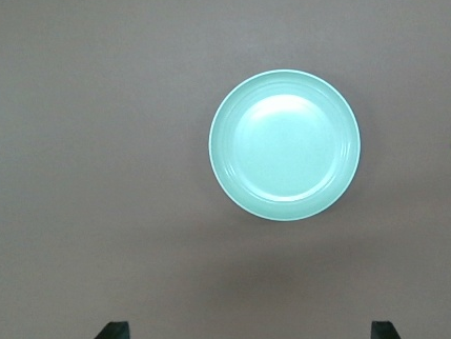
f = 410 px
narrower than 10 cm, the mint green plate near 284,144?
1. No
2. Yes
1
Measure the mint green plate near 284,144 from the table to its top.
2.0 cm.
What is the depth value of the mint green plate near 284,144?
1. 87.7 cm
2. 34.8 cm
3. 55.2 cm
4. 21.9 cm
3
